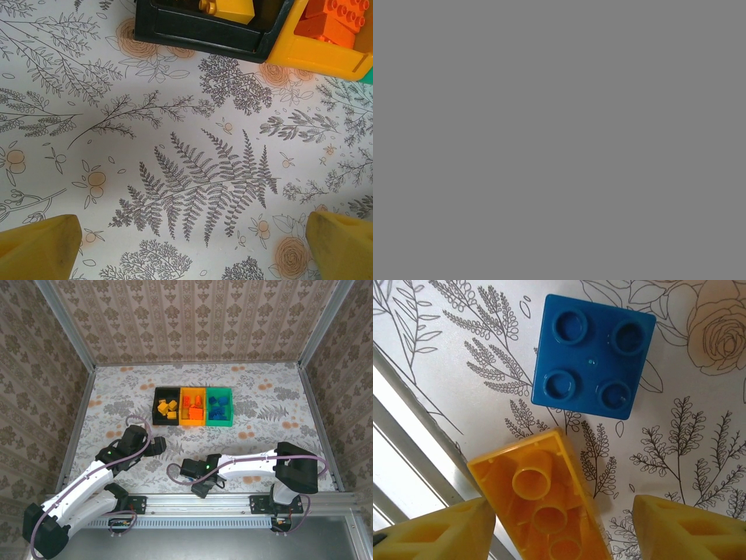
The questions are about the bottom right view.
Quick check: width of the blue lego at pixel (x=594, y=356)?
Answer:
32 mm.
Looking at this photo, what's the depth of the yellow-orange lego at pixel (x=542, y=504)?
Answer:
77 mm.
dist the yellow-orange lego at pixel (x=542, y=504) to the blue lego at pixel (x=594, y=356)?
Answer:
51 mm.
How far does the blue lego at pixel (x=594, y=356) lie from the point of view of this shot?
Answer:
68 mm.
